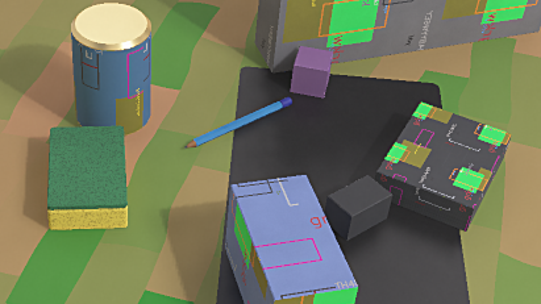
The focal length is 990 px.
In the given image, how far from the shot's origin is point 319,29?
103.0 cm

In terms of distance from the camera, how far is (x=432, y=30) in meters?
1.09

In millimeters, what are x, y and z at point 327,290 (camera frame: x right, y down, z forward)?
(41, 101, 726)

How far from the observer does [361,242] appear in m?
0.87

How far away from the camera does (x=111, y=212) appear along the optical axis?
0.84m

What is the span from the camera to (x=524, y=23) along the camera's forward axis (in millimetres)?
1131

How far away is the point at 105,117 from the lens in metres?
0.93

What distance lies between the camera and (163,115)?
98.1 centimetres

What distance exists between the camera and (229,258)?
2.751 ft

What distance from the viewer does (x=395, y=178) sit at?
0.90 m
